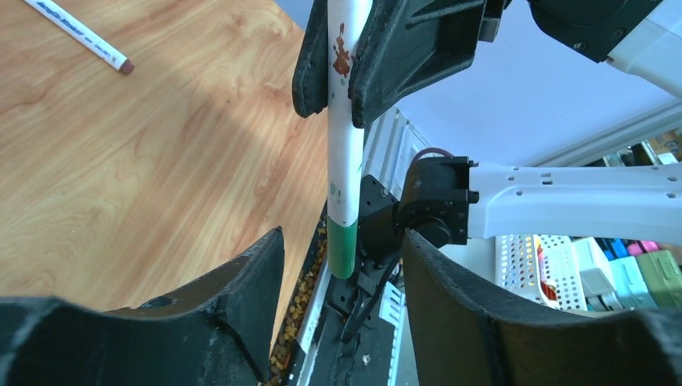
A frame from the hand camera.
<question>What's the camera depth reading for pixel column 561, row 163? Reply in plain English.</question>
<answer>Approximately 61.6 cm.</answer>
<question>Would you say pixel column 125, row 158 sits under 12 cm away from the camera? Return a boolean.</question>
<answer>false</answer>
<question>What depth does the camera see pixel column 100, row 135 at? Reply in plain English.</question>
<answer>26.6 cm.</answer>
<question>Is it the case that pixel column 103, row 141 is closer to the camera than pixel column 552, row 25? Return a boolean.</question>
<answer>false</answer>
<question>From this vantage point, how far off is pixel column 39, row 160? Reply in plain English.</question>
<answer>Roughly 23.2 cm.</answer>
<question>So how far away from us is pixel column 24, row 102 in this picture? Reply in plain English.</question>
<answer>The depth is 23.9 cm.</answer>
